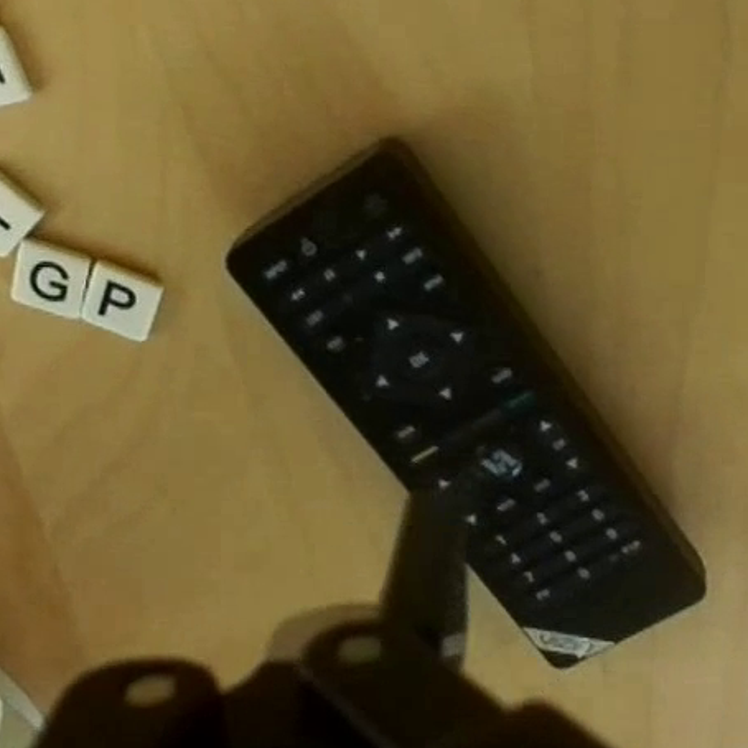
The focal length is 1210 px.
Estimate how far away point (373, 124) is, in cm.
31.2
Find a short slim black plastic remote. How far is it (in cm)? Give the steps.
Position in the image: (364, 275)
Edges: (395, 471), (554, 358)
Apparent span = √((554 − 395)² + (471 − 358)²) = 195 px
True span ≈ 5.5 cm
Distance from the camera = focal length × true span / apparent span = 1210 × 5.5 / 195 = 34.1 cm
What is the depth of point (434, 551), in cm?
14.1
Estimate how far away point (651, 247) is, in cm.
32.6
